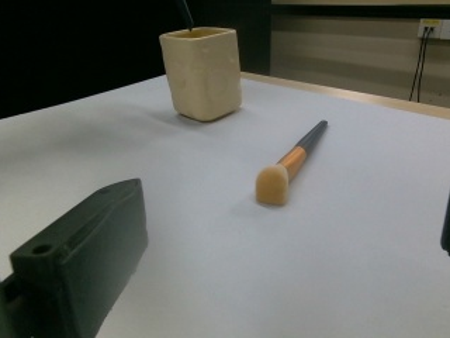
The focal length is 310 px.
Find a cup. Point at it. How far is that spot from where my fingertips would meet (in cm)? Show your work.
Where the fingertips would meet: at (289, 186), depth ≈ 11.2 cm
Cup: at (201, 72), depth ≈ 37.5 cm
Forward = object depth - fingertip depth = 37.5 - 11.2 = 26.3 cm
Right of the fingertips ≈ -8.6 cm
Down from the fingertips ≈ -12.4 cm
Distance = √(forward² + right² + down²) = √(26.3² + (-8.6)² + (-12.4)²) = 30.3 cm
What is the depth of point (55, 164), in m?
0.340
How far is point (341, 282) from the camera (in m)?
0.189
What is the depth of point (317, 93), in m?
0.493
